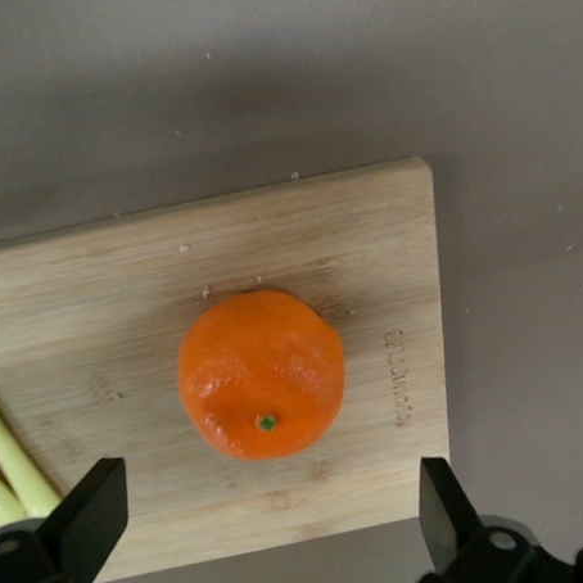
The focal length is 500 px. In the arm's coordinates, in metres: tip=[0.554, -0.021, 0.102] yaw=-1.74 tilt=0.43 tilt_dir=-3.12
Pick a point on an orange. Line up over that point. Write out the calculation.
Orange: pixel (260, 358)
Where the gripper would land: (270, 392)
Offset right in the picture ≈ -0.003 m
Offset up in the picture ≈ 0.014 m
Picture right, in the arm's axes = (cos(yaw), sin(yaw)) = (cos(-1.74), sin(-1.74)) = (-0.168, -0.986)
Picture up, in the arm's axes = (-sin(yaw), cos(yaw)) = (0.986, -0.168)
Move = offset right * picture right + offset up * picture up = -0.003 * (-0.168, -0.986) + 0.014 * (0.986, -0.168) = (0.014, 0.001) m
Target = tip + move = (0.554, -0.021) + (0.014, 0.001) = (0.568, -0.020) m
Distance to move = sqrt(0.014^2 + 0.001^2) = 0.014 m
Lined up already (within 0.02 m)? 0.014 < 0.02, so yes
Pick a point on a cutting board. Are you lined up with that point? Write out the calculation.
Cutting board: pixel (72, 320)
Where the gripper would land: (270, 392)
Offset right in the picture ≈ -0.091 m
Offset up in the picture ≈ 0.006 m
Picture right, in the arm's axes = (cos(yaw), sin(yaw)) = (cos(-1.74), sin(-1.74)) = (-0.168, -0.986)
Picture up, in the arm's axes = (-sin(yaw), cos(yaw)) = (0.986, -0.168)
Move = offset right * picture right + offset up * picture up = -0.091 * (-0.168, -0.986) + 0.006 * (0.986, -0.168) = (0.021, 0.089) m
Target = tip + move = (0.554, -0.021) + (0.021, 0.089) = (0.575, 0.068) m
Distance to move = sqrt(0.021^2 + 0.089^2) = 0.091 m
Lined up (within 0.02 m)? 0.091 >= 0.02, so no
